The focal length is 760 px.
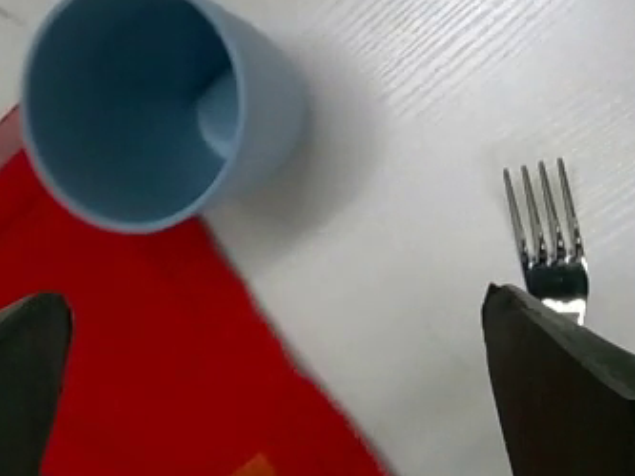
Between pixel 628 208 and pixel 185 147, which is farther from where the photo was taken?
pixel 185 147

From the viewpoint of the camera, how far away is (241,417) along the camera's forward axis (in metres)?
0.336

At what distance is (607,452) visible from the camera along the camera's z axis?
0.091 m

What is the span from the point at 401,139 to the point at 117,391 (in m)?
0.173

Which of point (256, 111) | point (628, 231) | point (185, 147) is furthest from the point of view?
point (185, 147)

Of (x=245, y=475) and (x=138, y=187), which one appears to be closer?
(x=138, y=187)

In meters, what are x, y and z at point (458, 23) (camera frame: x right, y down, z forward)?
(0.056, -0.085, 0.297)

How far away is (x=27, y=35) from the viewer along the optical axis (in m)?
0.350

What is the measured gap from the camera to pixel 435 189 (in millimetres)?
308

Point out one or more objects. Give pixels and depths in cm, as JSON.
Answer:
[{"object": "cup", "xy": [145, 107], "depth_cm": 29.9}]

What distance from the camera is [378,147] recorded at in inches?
12.30

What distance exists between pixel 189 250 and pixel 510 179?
140 mm

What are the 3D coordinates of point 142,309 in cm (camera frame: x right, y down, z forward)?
(-7.9, 3.2, 34.1)

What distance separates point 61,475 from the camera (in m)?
0.361

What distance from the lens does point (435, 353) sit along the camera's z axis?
0.317 meters

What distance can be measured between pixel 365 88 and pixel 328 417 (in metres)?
0.141

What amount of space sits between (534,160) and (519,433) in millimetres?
187

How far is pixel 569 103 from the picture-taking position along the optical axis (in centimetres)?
29.1
